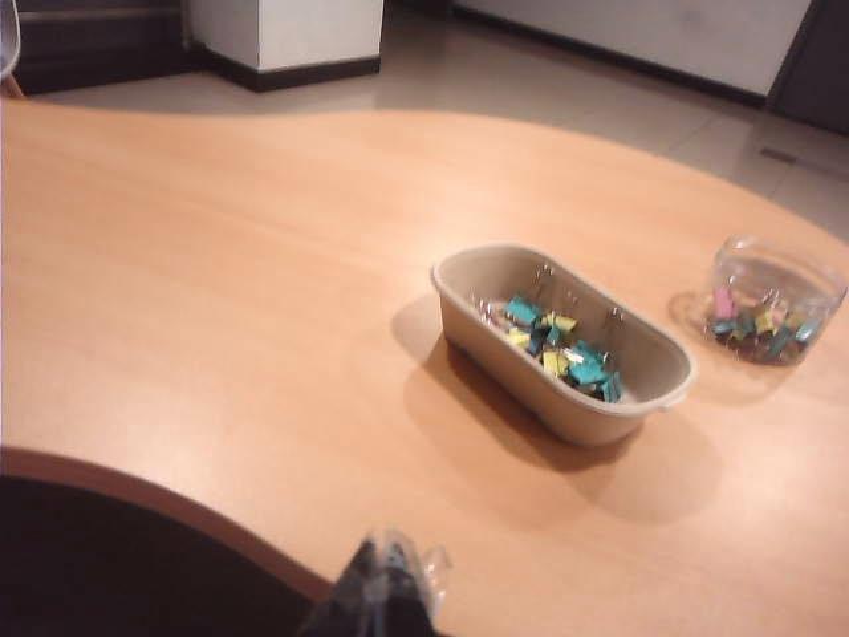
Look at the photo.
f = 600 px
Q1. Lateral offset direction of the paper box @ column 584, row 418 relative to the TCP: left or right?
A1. Right, as far as I can tell.

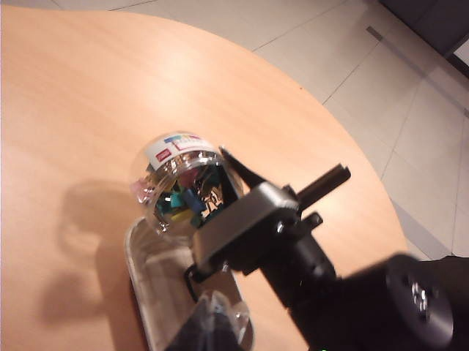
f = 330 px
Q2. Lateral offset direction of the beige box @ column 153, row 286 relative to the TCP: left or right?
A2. Left, as far as I can tell.

